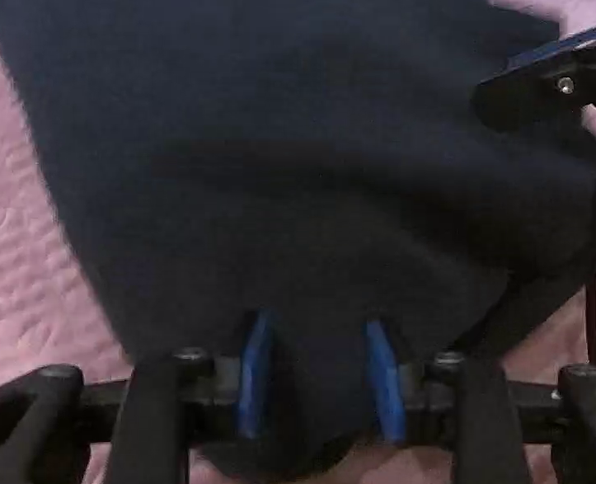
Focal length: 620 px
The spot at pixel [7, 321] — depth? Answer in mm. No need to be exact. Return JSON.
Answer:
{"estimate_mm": 186}
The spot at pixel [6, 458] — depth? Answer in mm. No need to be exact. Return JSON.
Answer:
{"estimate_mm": 68}
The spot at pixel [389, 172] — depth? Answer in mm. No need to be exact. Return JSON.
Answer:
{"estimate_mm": 183}
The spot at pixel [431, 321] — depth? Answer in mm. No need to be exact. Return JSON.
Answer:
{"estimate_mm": 172}
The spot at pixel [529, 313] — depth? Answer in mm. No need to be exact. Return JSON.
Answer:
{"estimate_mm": 194}
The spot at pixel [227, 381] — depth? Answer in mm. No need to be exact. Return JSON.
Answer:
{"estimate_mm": 104}
